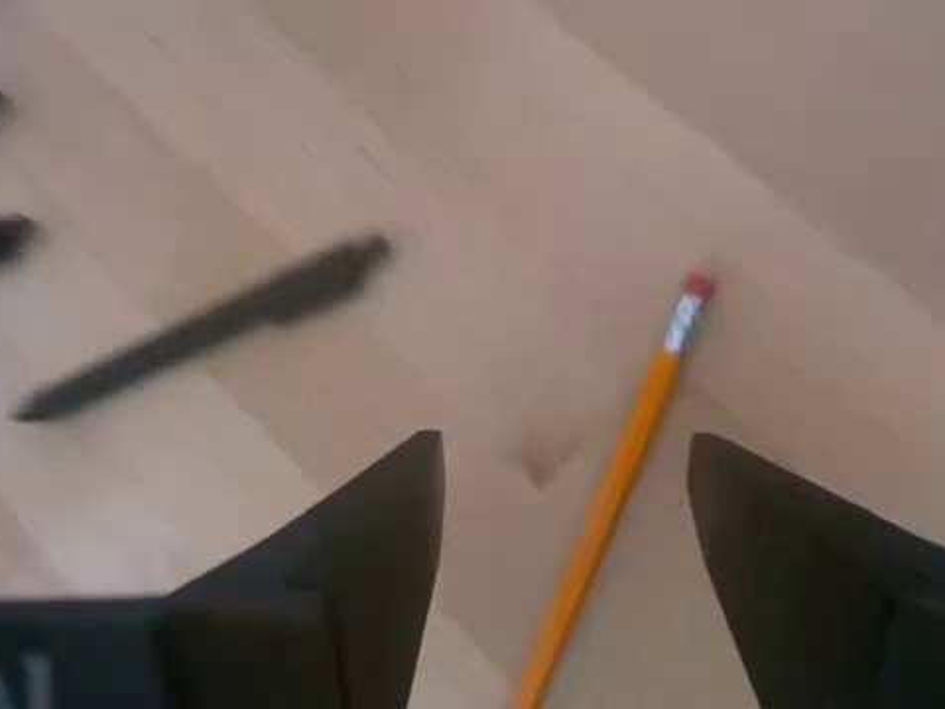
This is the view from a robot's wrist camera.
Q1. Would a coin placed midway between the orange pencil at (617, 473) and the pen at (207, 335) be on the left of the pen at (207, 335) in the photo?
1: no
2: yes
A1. 1

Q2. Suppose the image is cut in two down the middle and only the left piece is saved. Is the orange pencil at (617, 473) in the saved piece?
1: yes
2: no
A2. 2

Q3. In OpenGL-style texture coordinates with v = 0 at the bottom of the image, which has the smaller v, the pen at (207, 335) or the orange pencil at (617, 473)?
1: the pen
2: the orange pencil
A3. 2

